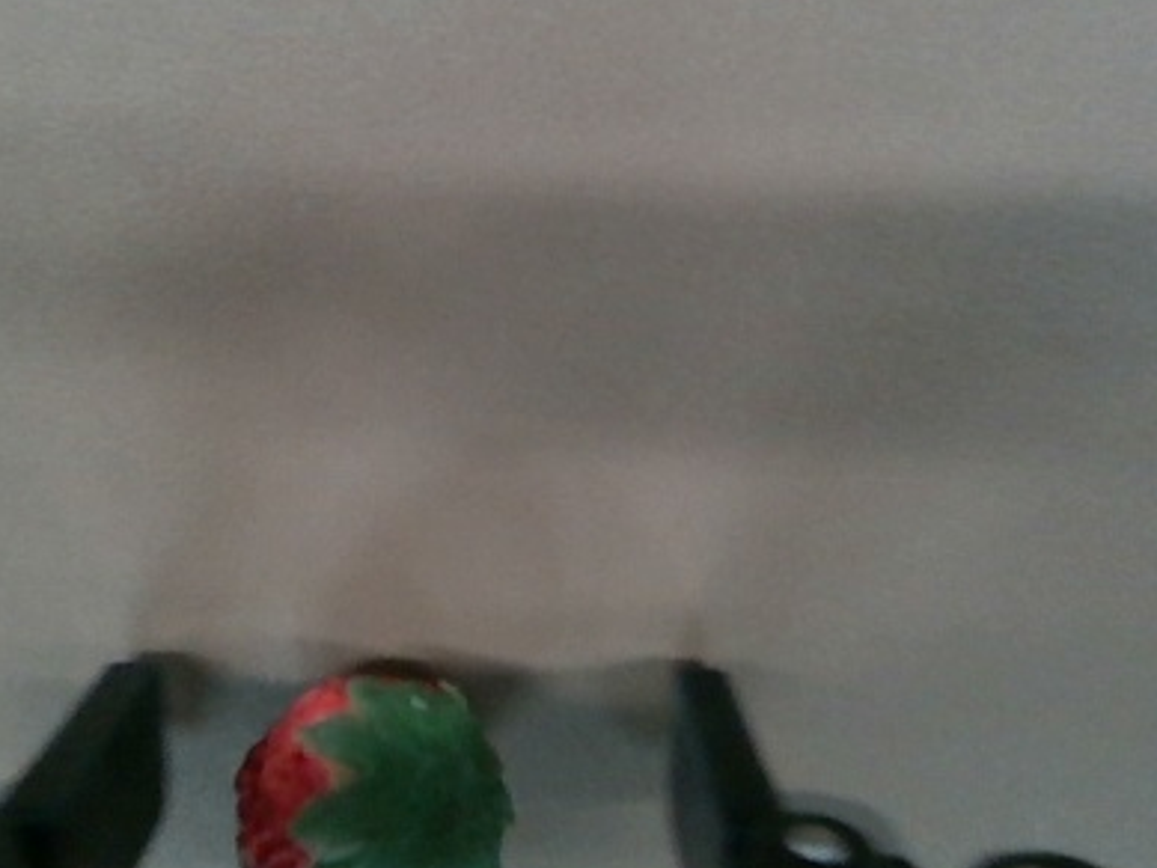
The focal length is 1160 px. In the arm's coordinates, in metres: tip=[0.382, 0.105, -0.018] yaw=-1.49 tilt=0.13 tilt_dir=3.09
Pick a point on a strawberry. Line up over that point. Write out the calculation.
Strawberry: pixel (379, 807)
Where the gripper would land: (425, 717)
Error right in the picture ≈ -0.003 m
Error up in the picture ≈ 0.009 m (as if seen from straight overhead; perspective puts the point's pixel below the landing spot)
Picture right, in the arm's axes = (cos(yaw), sin(yaw)) = (cos(-1.49), sin(-1.49)) = (0.081, -0.997)
Picture up, in the arm's axes = (-sin(yaw), cos(yaw)) = (0.997, 0.081)
Move = error right × picture right + error up × picture up = -0.003 × (0.081, -0.997) + 0.009 × (0.997, 0.081) = (0.009, 0.004) m
New position = tip + move = (0.382, 0.105) + (0.009, 0.004) = (0.391, 0.109) m
Length of the move = √(0.009² + 0.004²) = 0.010 m
Lined up to begin with (within 0.02 m)? 0.010 < 0.02, so yes
